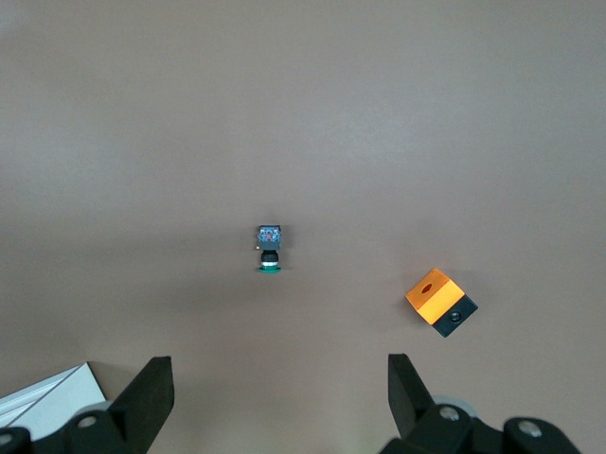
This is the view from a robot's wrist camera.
distance gripper fingertips→the green-capped switch @ [270, 248]? Give it in m. Return JSON. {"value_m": 0.442}
